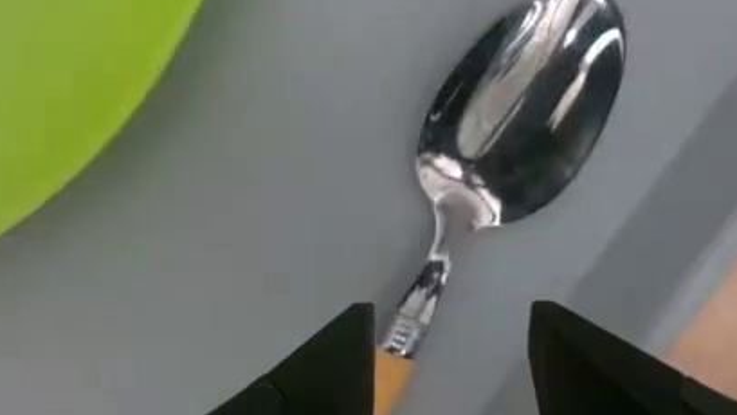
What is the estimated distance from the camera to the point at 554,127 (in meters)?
0.149

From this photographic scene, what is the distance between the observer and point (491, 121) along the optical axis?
5.80 inches

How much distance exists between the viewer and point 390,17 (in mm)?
143

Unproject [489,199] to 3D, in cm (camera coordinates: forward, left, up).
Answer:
(15.2, -3.2, 0.2)

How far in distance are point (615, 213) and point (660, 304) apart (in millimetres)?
32

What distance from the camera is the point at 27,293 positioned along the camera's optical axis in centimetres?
14.7

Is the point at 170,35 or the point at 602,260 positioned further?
the point at 602,260

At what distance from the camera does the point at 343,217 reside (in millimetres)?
152

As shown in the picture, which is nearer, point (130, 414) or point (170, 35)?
point (170, 35)

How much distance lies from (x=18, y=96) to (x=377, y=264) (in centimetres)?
9.2

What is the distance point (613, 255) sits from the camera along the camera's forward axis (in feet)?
0.534

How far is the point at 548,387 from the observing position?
0.093 metres

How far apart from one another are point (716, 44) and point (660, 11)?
1.9cm

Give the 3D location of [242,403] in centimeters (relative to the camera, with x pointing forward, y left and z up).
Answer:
(6.7, 1.4, -2.3)

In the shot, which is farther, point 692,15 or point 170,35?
point 692,15

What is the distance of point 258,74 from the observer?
142 mm

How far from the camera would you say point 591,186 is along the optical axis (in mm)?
158

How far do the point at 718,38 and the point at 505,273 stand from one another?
8.5 centimetres

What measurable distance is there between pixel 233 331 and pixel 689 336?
135 mm

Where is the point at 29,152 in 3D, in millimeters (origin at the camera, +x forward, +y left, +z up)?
(135, 76, 12)

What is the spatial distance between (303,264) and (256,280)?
1.3cm
